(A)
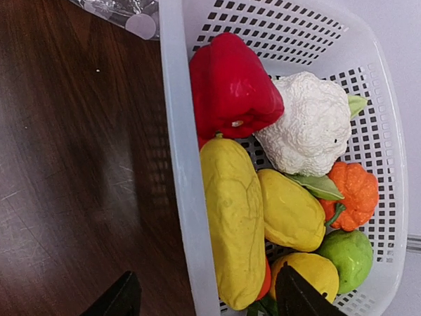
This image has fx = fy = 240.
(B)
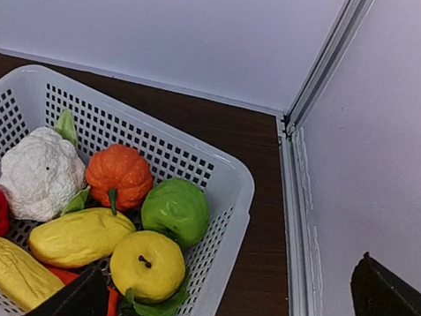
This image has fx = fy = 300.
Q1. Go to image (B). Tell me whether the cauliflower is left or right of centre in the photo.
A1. Left.

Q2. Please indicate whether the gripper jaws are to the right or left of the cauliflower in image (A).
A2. Left.

